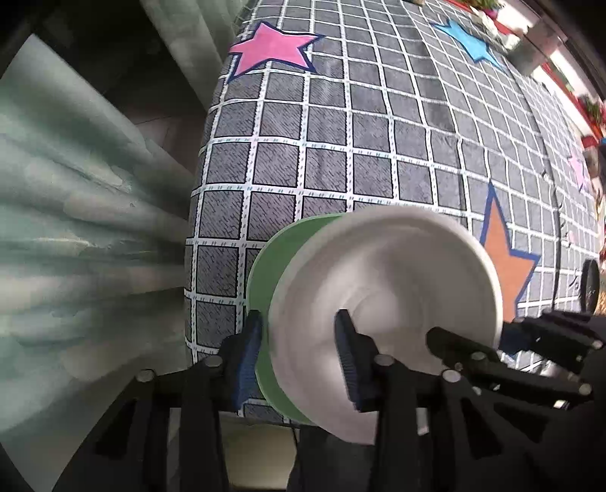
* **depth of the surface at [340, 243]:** 10.7cm
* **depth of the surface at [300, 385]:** 10.4cm
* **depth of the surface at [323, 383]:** 11.4cm
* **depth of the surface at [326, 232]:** 10.4cm
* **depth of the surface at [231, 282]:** 16.5cm
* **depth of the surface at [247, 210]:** 16.6cm
